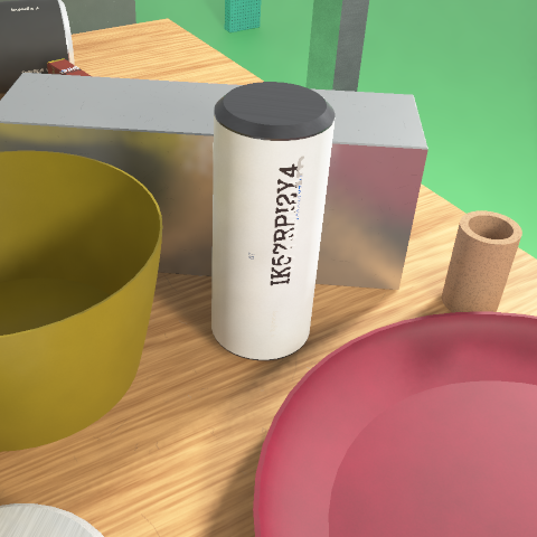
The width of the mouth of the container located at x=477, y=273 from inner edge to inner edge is 2.3 cm.
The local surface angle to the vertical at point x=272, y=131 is 46 degrees.
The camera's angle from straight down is 53 degrees.
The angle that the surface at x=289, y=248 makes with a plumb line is 0 degrees.
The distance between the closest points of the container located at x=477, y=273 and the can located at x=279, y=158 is 8.3 cm.
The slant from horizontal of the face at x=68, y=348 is 82 degrees.
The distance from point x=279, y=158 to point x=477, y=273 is 15.1 cm.
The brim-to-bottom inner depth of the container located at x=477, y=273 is 5.0 cm.
